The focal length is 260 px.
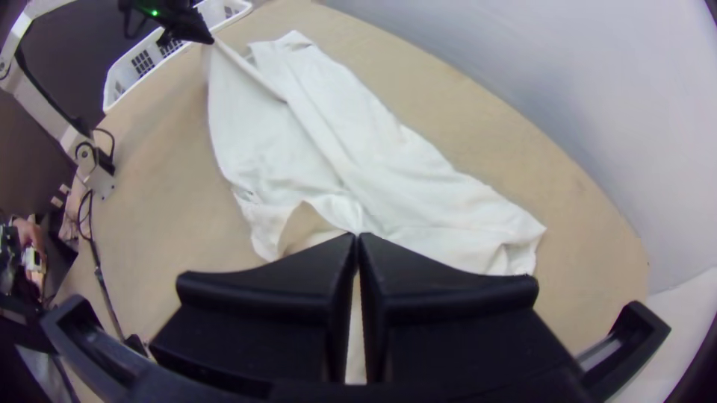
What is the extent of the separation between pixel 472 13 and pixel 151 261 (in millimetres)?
748

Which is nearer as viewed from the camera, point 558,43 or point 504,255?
point 504,255

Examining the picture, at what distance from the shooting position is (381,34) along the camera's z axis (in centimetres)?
50.4

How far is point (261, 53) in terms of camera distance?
0.46m

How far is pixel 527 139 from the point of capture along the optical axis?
0.36 metres

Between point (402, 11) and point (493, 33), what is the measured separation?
257 millimetres

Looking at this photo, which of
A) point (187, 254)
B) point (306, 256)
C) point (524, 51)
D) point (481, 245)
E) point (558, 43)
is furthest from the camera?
point (524, 51)

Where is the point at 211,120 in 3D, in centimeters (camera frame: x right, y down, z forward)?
(-24.6, -8.5, 37.3)

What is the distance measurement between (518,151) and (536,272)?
7.46 inches

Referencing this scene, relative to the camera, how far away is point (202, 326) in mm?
33

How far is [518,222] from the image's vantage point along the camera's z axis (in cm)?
26.1

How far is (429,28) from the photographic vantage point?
552mm

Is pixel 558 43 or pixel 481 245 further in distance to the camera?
pixel 558 43

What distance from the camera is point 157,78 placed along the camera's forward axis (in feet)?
1.57

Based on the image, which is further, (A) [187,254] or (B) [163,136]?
(B) [163,136]

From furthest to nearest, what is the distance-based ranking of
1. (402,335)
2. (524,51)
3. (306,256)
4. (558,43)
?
1. (524,51)
2. (558,43)
3. (306,256)
4. (402,335)

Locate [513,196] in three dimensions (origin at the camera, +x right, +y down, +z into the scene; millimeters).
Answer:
(218, 36, 314)

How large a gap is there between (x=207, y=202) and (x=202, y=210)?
0.01 m

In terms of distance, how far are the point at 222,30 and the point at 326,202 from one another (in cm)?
61.3

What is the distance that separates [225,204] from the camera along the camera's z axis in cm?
31.5

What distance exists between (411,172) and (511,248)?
16.4 centimetres

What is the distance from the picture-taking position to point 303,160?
1.109 ft

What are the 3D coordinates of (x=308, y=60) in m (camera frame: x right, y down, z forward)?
(-0.094, -0.206, 0.438)
